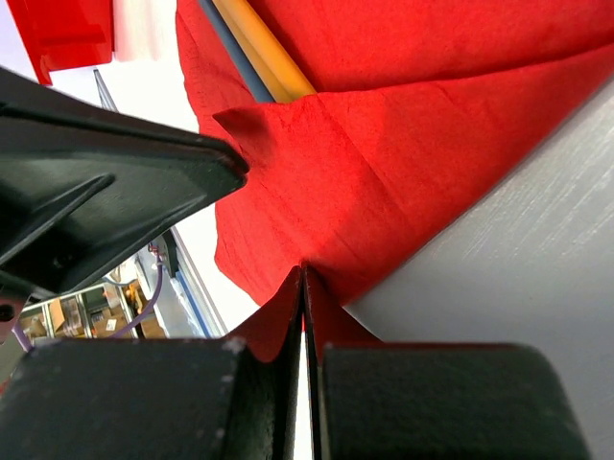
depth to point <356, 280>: 12 centimeters.
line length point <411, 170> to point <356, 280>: 5 centimeters.
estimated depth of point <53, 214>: 11 centimeters.
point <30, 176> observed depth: 11 centimeters.
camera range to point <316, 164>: 12 centimeters.
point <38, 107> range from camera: 10 centimeters.
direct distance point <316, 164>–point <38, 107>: 8 centimeters.
